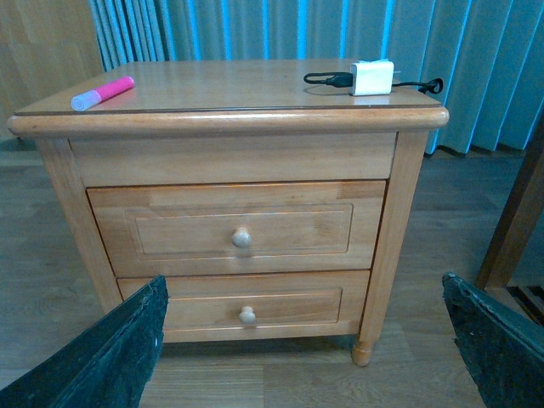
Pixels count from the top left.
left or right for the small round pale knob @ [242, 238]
Aligning the TCP with the small round pale knob @ [242, 238] requires a shift to the left.
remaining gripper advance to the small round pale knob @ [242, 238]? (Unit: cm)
Projected onto the approach axis, the distance from the fingertips to the small round pale knob @ [242, 238] comes to 29 centimetres.
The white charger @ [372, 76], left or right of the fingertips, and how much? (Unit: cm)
The sideways correction needed to align the end effector with the white charger @ [372, 76] is 11 centimetres right.
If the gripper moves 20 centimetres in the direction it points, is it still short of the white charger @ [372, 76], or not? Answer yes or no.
Yes
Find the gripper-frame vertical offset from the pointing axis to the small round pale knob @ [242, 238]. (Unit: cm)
The TCP, moving up or down in the gripper's frame to center on the small round pale knob @ [242, 238], needs to go 19 centimetres down.
